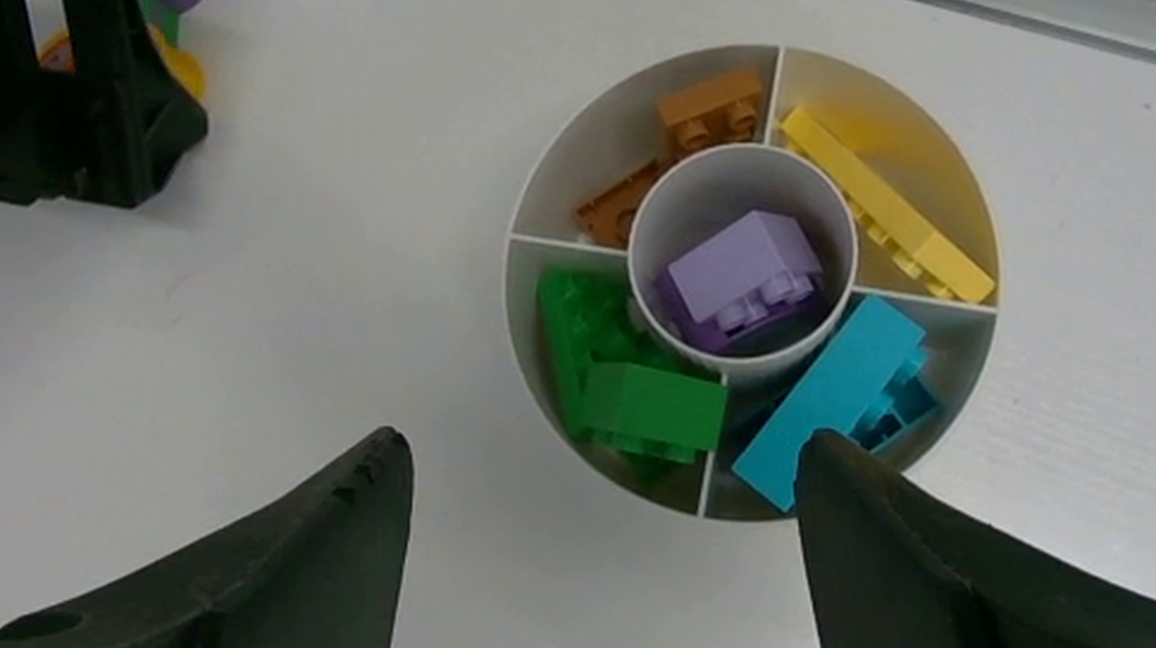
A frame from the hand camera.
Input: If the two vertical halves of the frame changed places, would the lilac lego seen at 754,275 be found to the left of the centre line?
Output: yes
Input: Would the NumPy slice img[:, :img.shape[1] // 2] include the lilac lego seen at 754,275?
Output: no
